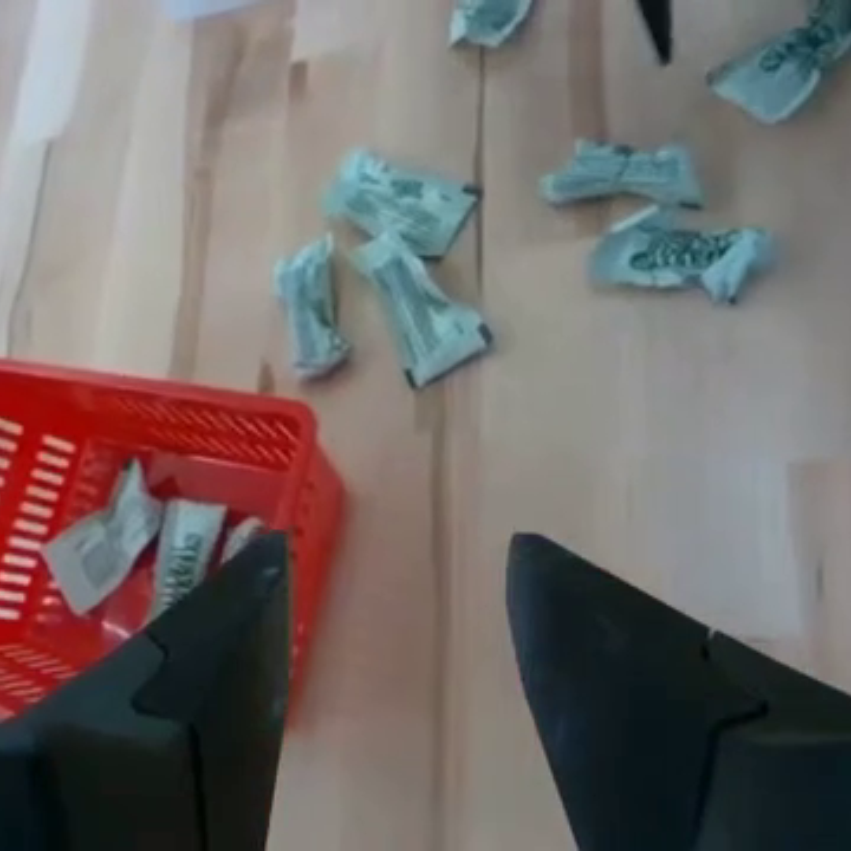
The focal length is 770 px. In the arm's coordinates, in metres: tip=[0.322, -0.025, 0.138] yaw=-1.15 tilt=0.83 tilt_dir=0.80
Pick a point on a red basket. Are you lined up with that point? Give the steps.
Red basket: at (8, 556)
Spot straight below the gripper: (545, 666)
Offset right in the image ≈ -0.199 m
Offset up in the image ≈ 0.048 m
Image right, in the arm's axes = (cos(yaw), sin(yaw)) = (cos(-1.15), sin(-1.15)) = (0.408, -0.913)
Image up, in the arm's axes = (-sin(yaw), cos(yaw)) = (0.913, 0.408)
Move = offset right × image right + offset up × image up = -0.199 × (0.408, -0.913) + 0.048 × (0.913, 0.408) = (-0.037, 0.201) m
Target = tip + move = (0.322, -0.025) + (-0.037, 0.201) = (0.285, 0.176) m
Length of the move = √((-0.037)² + 0.201²) = 0.204 m
Lined up (within 0.02 m)? 0.204 ≥ 0.02, so no
